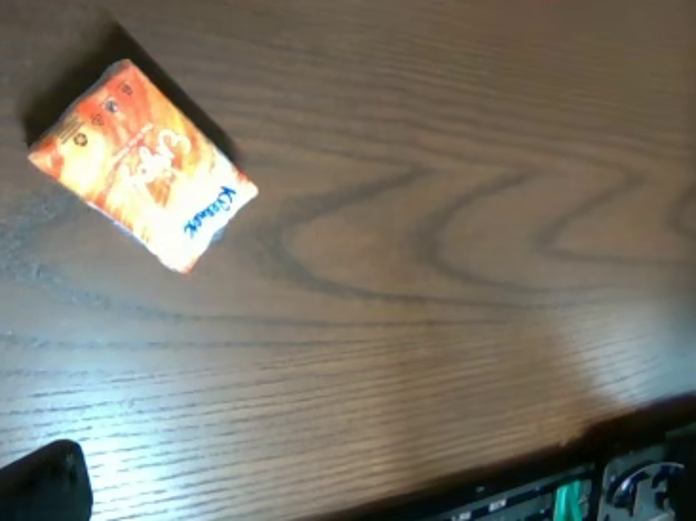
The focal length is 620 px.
Let's figure out how wide the orange box is.
A: 15 cm
B: 5 cm
C: 27 cm
D: 9 cm
B

What's the end-to-end length of the orange box?
A: 7 cm
B: 3 cm
C: 4 cm
A

Which object has the greater depth, the black rail or the orange box?
A: the orange box
B: the black rail
B

